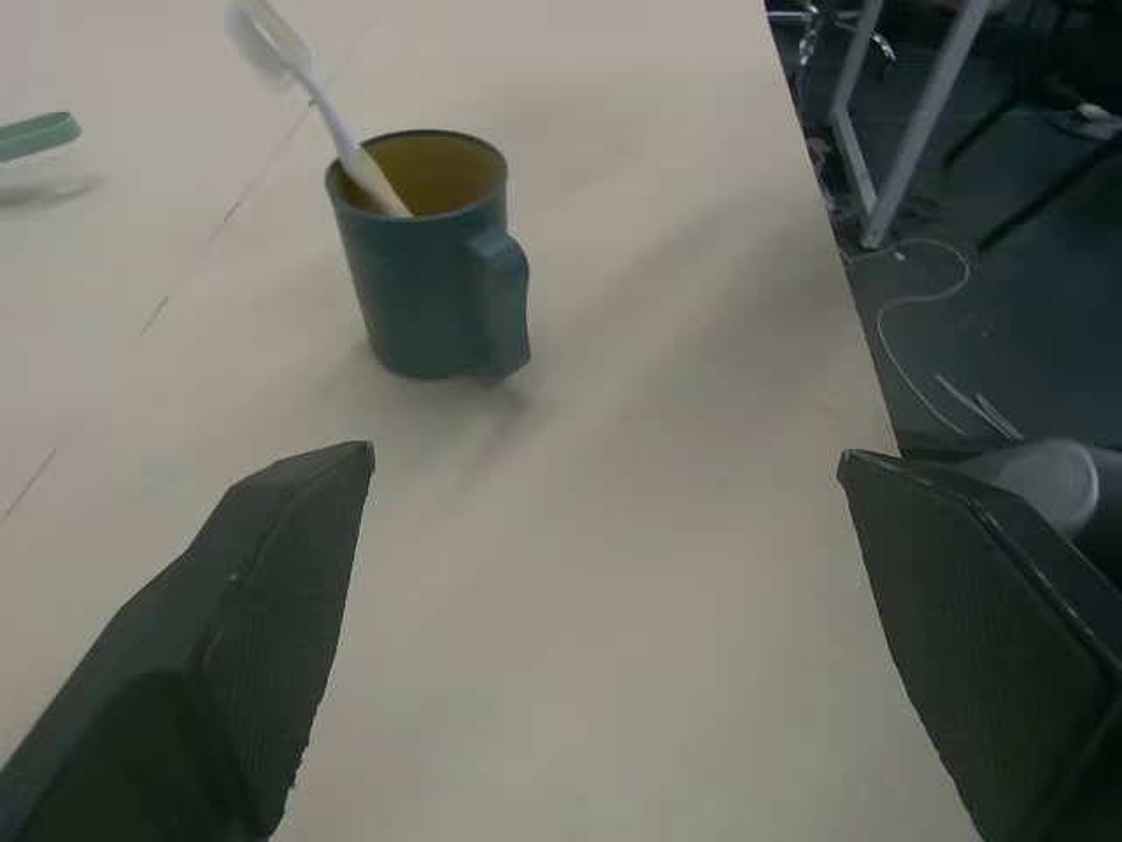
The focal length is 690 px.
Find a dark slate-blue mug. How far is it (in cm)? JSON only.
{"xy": [442, 276], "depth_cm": 28.9}
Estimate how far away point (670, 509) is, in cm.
28.0
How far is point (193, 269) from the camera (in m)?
0.398
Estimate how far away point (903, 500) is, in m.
0.084
